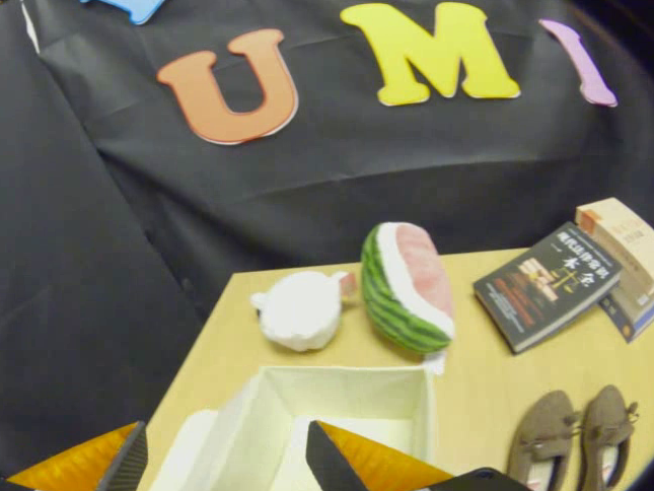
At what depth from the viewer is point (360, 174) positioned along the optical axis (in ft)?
2.48

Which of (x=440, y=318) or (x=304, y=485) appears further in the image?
(x=440, y=318)

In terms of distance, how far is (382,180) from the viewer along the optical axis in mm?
757

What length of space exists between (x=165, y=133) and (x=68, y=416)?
0.93 meters

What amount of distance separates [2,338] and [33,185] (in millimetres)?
446

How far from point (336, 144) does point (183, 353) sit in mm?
890

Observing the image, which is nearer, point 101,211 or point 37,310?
point 37,310

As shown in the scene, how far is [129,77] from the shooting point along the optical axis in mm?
634

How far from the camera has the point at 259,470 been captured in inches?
11.54

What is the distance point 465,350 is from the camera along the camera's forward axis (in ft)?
1.61

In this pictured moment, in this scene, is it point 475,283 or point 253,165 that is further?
point 253,165

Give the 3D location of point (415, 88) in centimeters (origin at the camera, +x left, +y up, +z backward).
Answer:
(-22.4, 39.8, -63.1)

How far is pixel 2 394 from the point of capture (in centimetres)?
39.1

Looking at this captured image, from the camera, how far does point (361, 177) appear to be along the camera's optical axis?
0.76 m

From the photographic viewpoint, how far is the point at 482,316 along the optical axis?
1.807 ft

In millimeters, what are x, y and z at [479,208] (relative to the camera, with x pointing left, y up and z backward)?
(-389, 114, -752)

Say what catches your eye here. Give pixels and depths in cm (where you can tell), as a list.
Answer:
- plush watermelon slice (407, 285): 48.9 cm
- white plush toy (300, 309): 52.8 cm
- white storage box (287, 419): 38.6 cm
- dark book (547, 285)

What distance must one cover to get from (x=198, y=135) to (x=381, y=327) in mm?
652
